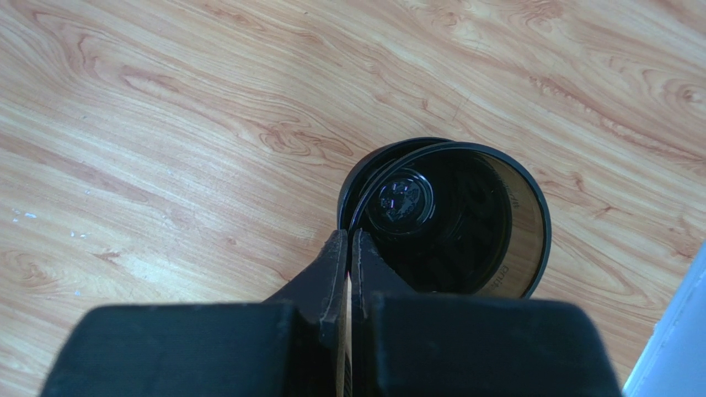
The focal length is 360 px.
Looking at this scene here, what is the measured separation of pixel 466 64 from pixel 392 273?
0.272 metres

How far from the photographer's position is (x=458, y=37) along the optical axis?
30.9 cm

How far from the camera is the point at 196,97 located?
306 mm

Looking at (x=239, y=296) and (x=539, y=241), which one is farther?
(x=239, y=296)

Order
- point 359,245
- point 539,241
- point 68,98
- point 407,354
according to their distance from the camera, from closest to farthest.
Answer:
point 407,354, point 359,245, point 539,241, point 68,98

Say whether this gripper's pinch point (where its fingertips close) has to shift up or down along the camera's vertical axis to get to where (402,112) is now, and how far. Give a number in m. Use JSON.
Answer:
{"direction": "up", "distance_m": 0.092}

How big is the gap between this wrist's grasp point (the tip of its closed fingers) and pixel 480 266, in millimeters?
79

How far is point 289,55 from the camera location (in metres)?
0.305

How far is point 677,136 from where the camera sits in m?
0.327

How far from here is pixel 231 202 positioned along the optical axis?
31.7cm

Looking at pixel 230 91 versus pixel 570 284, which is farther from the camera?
pixel 570 284

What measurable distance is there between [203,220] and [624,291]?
40.5 centimetres

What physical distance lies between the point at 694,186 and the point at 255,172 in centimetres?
40.9

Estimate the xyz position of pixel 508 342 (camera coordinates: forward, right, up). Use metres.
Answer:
(0.032, 0.014, -0.013)

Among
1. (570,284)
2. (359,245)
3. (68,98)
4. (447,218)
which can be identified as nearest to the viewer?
(359,245)

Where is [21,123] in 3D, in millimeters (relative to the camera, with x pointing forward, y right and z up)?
(303, -281, 63)

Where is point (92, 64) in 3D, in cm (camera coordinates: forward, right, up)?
(30.0, -21.8, 11.3)

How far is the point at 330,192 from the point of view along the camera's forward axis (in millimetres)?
320

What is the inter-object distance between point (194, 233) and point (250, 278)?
6.5 centimetres

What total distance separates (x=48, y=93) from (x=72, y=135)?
0.039m

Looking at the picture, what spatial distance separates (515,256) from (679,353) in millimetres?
329

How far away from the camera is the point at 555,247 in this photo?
0.334m

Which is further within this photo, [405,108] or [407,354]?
[405,108]

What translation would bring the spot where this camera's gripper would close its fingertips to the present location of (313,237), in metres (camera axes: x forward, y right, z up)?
(0.174, -0.031, -0.019)

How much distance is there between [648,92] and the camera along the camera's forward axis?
0.321m

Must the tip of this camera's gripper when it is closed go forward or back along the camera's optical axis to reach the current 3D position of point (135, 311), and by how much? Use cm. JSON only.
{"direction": "back", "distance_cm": 11.5}

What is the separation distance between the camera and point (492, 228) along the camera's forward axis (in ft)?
0.606
